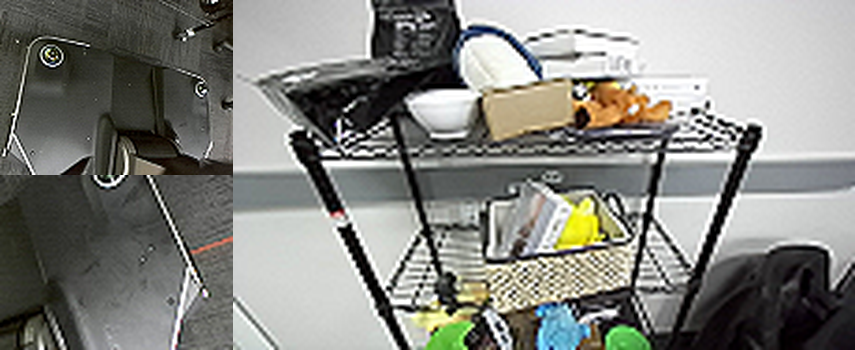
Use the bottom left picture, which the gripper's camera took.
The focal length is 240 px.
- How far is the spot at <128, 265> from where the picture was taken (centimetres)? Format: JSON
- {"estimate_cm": 40}
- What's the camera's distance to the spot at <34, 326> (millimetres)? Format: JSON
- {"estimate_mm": 348}
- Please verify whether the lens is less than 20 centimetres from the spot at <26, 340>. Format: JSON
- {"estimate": false}
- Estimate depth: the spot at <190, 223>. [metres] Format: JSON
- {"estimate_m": 0.65}
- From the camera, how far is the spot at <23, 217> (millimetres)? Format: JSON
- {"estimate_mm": 470}
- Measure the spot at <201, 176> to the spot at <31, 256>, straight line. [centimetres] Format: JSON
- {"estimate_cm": 45}
